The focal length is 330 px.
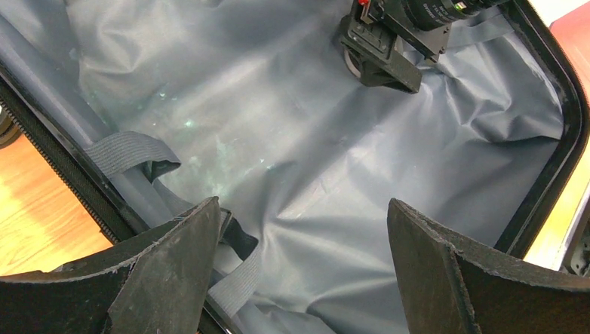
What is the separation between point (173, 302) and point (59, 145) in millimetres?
122

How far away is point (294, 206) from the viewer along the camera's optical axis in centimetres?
29.8

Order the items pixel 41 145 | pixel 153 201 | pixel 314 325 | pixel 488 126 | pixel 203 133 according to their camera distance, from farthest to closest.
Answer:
1. pixel 488 126
2. pixel 203 133
3. pixel 314 325
4. pixel 153 201
5. pixel 41 145

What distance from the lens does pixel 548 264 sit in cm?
44.1

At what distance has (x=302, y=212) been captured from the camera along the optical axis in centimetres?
30.0

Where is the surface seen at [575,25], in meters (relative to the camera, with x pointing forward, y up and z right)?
(0.500, 0.227, 0.448)

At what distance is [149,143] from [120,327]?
166 mm

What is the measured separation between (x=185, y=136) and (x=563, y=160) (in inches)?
13.98

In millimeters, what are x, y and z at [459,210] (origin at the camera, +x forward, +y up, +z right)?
(334, -46, 172)

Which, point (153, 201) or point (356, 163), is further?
point (356, 163)

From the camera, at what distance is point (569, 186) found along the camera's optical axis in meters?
0.492

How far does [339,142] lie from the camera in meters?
0.334

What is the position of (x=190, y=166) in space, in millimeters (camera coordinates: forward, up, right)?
(296, 1, -93)

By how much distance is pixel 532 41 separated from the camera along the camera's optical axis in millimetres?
335

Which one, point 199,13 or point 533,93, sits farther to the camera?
point 533,93

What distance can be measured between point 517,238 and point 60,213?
1.211 ft

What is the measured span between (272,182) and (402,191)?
0.143 meters

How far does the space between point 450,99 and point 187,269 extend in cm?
37.8

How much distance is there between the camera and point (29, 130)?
0.532 feet

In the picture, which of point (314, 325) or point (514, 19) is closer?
point (314, 325)

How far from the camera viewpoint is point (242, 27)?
1.099 ft

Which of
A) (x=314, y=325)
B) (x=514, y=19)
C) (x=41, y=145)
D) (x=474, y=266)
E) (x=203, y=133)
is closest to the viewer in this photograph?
(x=474, y=266)

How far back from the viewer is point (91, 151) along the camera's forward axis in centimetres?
18.6
